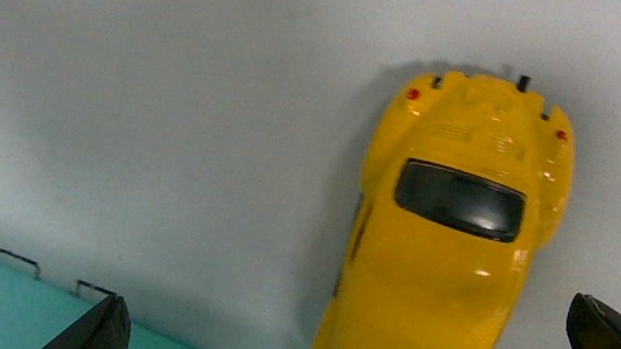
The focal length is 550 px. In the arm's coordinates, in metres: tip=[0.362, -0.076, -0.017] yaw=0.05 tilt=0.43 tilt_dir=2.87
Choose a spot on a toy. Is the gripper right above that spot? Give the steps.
Toy: pixel (448, 251)
Where the gripper would land: (363, 258)
Error right in the image ≈ 0.016 m
Error up in the image ≈ 0.005 m
Image right, in the arm's axes = (cos(yaw), sin(yaw)) = (cos(0.05), sin(0.05)) = (0.999, 0.050)
Image up, in the arm's axes = (-sin(yaw), cos(yaw)) = (-0.050, 0.999)
Move = error right × image right + error up × image up = 0.016 × (0.999, 0.050) + 0.005 × (-0.050, 0.999) = (0.016, 0.006) m
Goal = tip + move = (0.362, -0.076) + (0.016, 0.006) = (0.378, -0.070) m
Length of the move = √(0.016² + 0.006²) = 0.017 m
Lined up (within 0.02 m)? 0.017 < 0.02, so yes
